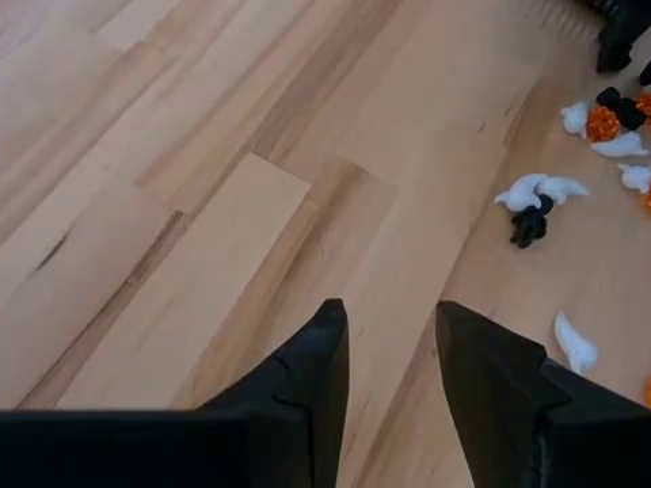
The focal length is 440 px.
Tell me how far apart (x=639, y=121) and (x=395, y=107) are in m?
0.168

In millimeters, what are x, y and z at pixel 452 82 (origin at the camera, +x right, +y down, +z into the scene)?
(85, -108, 288)

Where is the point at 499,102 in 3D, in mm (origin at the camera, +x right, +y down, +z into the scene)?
(117, -95, 286)

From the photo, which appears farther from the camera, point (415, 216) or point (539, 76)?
point (539, 76)

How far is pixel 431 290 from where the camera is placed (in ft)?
0.780

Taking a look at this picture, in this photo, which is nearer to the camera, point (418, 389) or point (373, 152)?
point (418, 389)

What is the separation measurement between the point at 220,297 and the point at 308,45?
6.80 inches

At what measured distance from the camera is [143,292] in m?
0.226

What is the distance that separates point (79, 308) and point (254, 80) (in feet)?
0.528

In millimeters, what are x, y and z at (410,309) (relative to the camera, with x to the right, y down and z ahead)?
(46, 35, 233)

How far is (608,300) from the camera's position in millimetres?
244

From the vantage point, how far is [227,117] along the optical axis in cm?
26.4

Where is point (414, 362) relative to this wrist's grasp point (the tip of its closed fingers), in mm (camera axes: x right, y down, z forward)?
(27, 41, 116)

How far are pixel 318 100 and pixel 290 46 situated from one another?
4.4cm

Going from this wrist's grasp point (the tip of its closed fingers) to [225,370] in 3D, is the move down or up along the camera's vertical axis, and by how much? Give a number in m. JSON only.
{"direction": "down", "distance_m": 0.041}

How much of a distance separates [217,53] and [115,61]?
59 millimetres

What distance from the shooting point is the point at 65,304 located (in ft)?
0.727

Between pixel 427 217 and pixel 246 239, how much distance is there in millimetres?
104

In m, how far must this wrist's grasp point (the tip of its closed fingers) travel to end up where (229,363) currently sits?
0.133

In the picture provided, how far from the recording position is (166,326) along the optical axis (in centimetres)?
22.2

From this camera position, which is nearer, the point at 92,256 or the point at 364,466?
the point at 364,466

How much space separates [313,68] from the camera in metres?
0.282

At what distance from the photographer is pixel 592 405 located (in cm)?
5.6

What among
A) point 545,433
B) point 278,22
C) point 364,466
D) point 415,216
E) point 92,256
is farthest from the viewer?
point 278,22

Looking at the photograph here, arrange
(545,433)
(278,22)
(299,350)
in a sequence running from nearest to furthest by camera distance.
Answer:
(545,433), (299,350), (278,22)

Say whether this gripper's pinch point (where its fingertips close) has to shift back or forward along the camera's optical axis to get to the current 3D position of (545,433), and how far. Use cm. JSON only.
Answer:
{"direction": "back", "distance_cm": 5.2}

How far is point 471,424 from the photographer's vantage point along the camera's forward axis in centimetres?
8.2
